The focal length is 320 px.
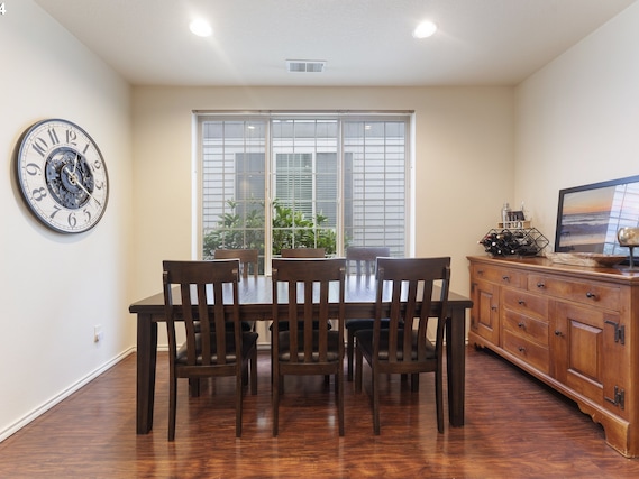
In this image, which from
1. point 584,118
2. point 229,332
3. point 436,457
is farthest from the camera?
point 584,118

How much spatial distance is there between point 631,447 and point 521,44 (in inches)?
110

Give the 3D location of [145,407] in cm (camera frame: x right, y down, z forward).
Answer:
(-100, 97, 184)

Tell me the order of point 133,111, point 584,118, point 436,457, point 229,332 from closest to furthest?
point 436,457 → point 229,332 → point 584,118 → point 133,111

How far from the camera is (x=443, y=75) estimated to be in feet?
10.3

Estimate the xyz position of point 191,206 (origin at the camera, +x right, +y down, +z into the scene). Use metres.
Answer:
(-1.32, -0.34, 3.29)

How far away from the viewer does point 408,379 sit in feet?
8.17

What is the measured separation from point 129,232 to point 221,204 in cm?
94

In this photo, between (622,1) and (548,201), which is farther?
(548,201)

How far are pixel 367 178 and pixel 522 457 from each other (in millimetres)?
2645

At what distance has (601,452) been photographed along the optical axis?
1.72m

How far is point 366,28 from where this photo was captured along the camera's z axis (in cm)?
240

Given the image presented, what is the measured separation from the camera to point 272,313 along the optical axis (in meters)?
1.83

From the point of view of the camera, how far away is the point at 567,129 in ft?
9.01

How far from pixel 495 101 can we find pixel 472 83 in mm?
336

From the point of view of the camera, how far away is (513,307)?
2580 mm

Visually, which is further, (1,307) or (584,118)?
(584,118)

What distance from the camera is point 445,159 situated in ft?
11.2

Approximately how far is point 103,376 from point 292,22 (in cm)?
315

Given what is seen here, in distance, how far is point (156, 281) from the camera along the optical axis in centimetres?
326

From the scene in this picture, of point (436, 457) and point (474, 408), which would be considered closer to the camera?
point (436, 457)

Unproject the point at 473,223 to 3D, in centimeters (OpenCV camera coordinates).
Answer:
(161, -16, 341)

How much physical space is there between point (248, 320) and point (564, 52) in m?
3.33
